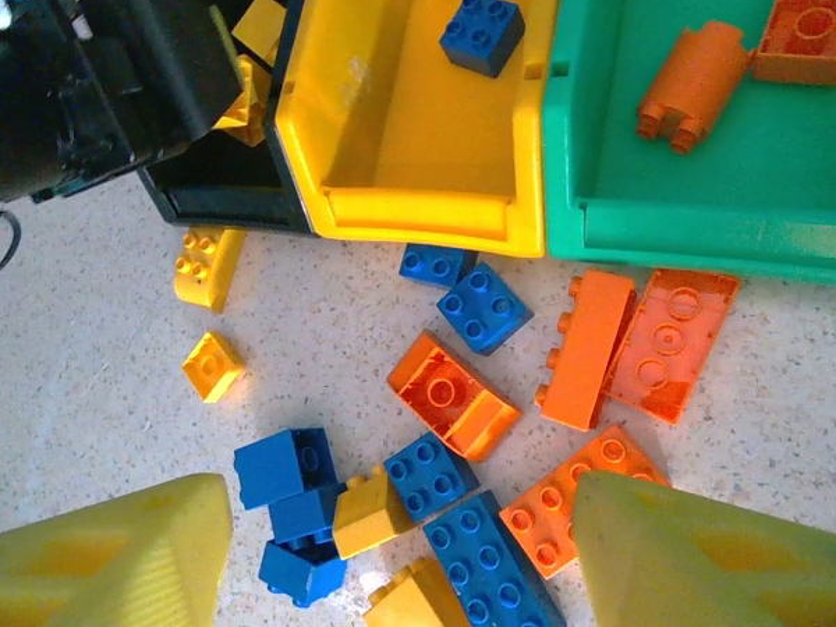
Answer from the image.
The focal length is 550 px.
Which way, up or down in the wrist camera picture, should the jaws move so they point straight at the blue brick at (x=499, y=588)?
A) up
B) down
B

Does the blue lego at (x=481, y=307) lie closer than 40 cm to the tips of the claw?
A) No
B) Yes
B

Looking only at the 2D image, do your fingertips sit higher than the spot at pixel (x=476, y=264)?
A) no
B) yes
A

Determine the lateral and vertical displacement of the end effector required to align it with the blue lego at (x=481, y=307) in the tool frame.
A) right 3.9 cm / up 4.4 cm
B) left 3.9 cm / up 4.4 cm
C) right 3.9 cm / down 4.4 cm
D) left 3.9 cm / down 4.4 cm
C

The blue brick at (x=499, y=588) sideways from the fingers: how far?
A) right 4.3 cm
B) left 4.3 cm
A

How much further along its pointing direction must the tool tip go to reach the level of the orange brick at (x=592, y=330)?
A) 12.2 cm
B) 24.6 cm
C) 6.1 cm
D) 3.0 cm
A

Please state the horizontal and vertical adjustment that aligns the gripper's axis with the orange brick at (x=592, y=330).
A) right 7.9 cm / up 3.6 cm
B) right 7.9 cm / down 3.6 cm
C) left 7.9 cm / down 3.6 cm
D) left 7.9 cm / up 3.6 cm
B

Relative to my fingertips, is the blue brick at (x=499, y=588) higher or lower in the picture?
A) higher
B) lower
B

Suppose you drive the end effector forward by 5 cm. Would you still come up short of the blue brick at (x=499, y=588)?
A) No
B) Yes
B

